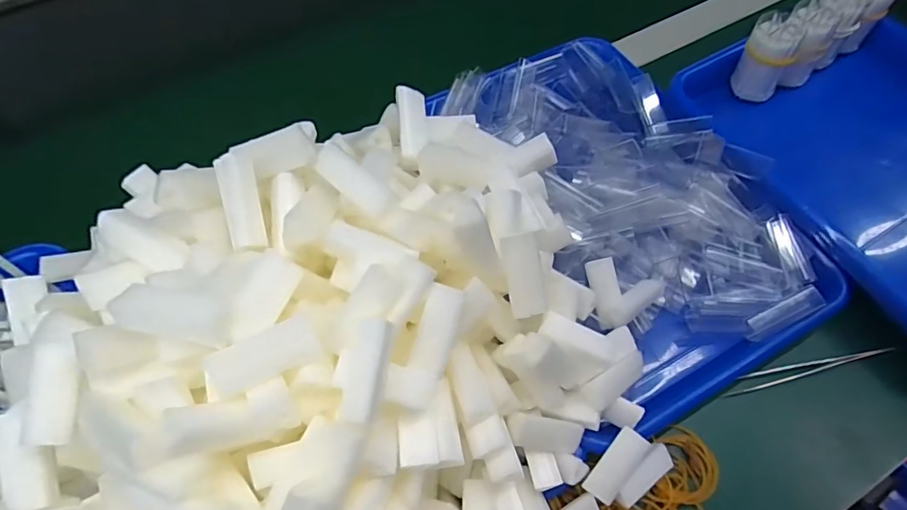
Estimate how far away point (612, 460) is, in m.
0.31
